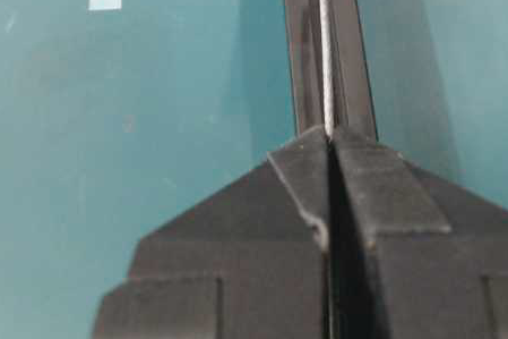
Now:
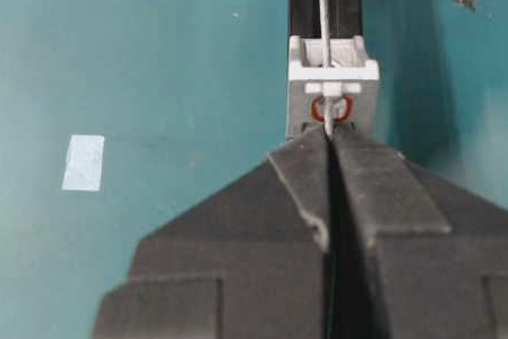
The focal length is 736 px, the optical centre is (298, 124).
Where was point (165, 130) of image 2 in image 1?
out of view
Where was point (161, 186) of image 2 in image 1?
[173, 1]
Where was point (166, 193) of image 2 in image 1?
[179, 5]
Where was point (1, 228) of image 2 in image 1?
[40, 42]
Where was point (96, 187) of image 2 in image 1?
[118, 6]
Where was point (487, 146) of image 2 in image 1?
out of view
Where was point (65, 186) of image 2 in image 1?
[91, 7]
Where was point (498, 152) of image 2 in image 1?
out of view
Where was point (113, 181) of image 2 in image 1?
[132, 1]
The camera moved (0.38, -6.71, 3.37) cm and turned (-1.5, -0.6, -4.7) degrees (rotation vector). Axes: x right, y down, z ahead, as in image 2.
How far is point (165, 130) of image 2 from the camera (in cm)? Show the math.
Match in image 1: out of view, so can't triangulate
Depth by eye ≈ 21.5 cm
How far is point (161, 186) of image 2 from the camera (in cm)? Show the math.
Match in image 1: (173, 1)
Lens distortion: small
Without the rotation = (173, 1) rotated by (1.5, 0.6, 4.7) degrees = (192, -28)
Shift in y = -28 − 186 = -214 px
Pixels from centre = -28 − 124 = -152 px
Depth = (focal length × move down − pixels from centre × move ahead) / shift = (736 × (-6.71) − (-152) × 3.37) / (-214) = (-4938.56 − (-512.24)) / (-214) = -4426.32 / (-214) = 20.7 cm
